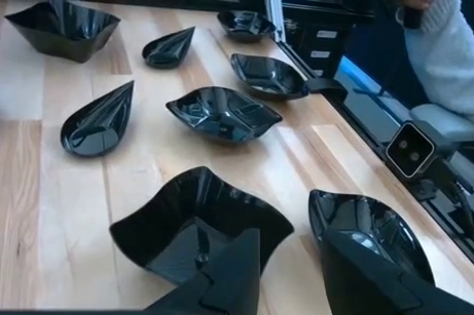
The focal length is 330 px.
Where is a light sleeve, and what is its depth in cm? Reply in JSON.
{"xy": [465, 62], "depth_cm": 52.4}
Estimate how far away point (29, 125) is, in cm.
28.1
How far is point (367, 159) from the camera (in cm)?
35.1
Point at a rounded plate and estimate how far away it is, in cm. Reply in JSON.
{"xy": [385, 231], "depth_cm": 25.3}
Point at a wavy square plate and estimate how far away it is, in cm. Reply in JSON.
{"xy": [178, 222], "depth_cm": 23.1}
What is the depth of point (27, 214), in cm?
22.2
